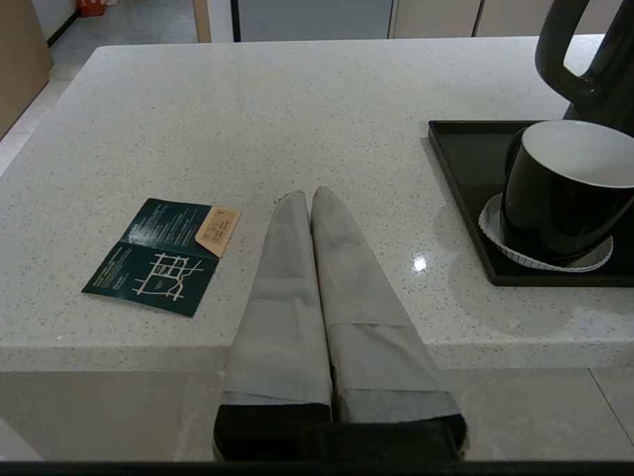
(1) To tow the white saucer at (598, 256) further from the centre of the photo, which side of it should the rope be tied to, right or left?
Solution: right
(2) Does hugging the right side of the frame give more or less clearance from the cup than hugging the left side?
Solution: less
